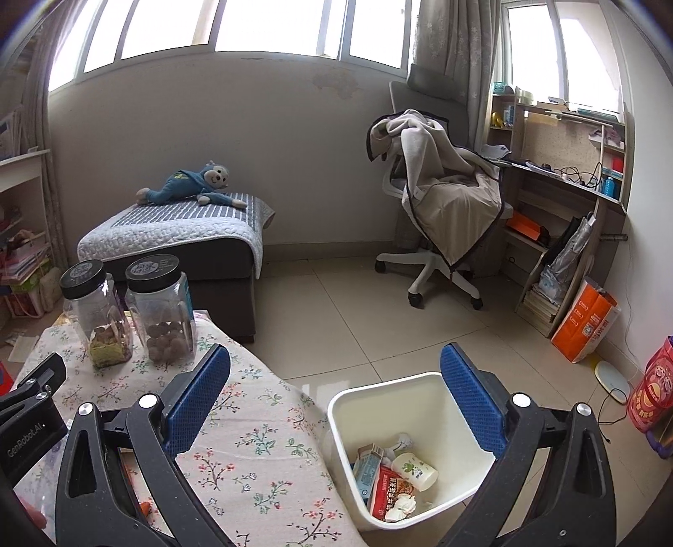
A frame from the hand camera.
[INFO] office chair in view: True.
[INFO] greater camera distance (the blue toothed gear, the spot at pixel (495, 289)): Blue toothed gear not visible.
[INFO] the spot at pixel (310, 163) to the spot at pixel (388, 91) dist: 583 millimetres.
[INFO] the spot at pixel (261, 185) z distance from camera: 1124 millimetres.
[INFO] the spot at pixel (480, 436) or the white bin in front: The spot at pixel (480, 436).
